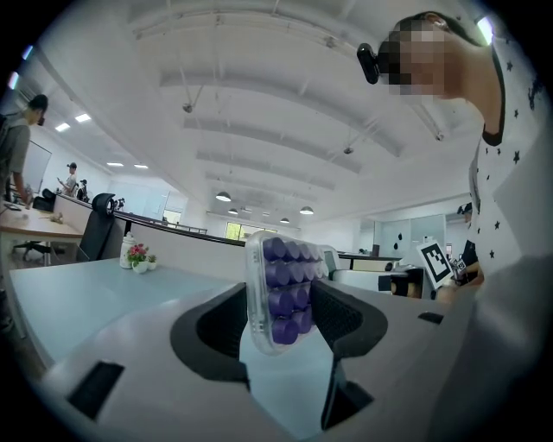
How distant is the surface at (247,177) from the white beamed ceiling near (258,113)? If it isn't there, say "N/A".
9.9 ft
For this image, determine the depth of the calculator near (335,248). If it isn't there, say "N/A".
N/A
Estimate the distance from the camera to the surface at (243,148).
12.5 ft
